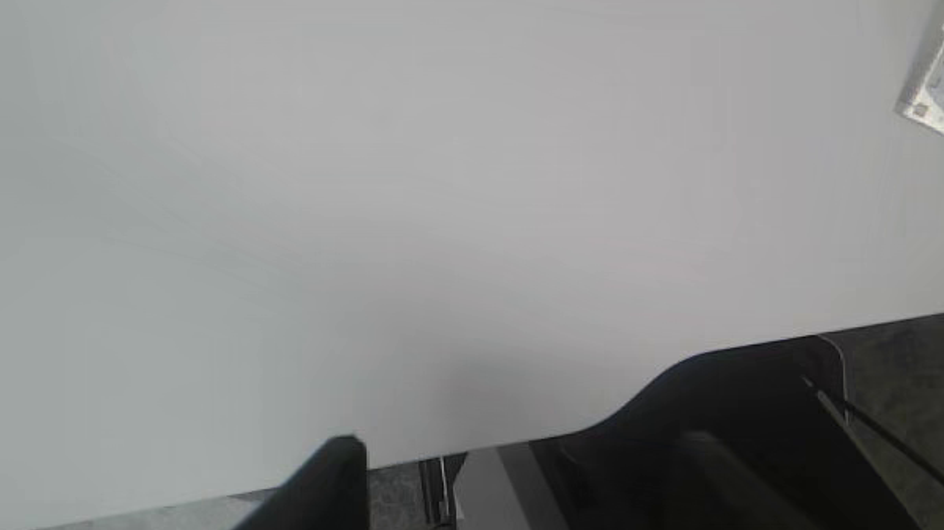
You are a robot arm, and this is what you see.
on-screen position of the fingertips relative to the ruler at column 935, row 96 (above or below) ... Below
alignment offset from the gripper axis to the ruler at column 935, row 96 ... Right: 178 millimeters / up: 30 millimeters
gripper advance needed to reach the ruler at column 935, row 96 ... 235 millimeters
